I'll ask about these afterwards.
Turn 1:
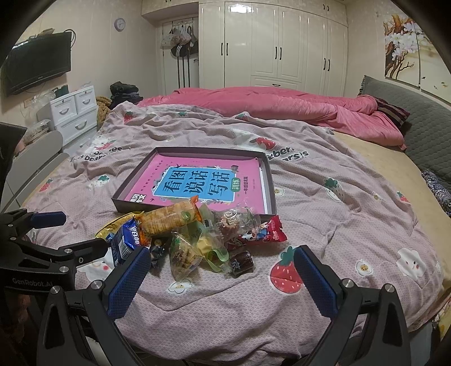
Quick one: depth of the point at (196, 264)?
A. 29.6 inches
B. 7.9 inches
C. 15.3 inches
B
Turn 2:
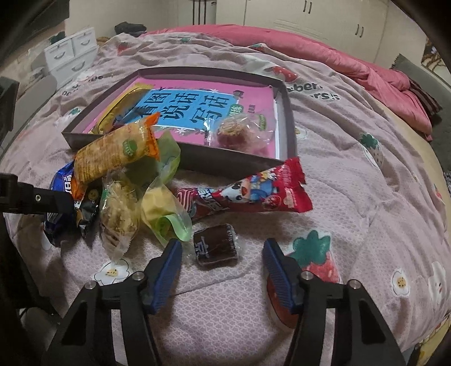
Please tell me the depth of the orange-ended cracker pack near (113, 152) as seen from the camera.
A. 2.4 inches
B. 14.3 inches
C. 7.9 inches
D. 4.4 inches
D
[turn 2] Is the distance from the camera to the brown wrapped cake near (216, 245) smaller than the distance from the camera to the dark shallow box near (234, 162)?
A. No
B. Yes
B
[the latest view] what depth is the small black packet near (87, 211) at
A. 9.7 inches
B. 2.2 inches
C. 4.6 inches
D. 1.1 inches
C
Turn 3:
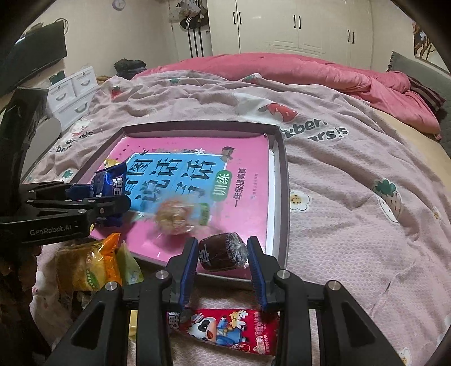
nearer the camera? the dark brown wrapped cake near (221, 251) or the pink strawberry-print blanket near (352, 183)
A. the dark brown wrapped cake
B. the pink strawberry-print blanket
A
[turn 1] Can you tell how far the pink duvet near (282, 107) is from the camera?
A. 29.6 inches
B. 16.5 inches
A
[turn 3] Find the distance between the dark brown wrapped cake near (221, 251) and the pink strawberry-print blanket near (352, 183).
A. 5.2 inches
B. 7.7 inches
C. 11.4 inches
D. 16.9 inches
B
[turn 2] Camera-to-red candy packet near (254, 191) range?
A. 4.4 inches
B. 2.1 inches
A
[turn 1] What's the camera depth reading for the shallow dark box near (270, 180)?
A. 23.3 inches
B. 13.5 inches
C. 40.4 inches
B
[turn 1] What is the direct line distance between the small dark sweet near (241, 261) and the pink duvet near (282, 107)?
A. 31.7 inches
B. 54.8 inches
A
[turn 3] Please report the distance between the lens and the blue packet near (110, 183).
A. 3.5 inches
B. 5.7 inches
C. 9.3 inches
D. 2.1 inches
B
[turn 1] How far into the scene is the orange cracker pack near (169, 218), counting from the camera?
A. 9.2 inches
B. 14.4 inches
A
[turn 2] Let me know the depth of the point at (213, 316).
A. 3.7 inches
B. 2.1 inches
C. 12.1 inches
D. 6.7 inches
A
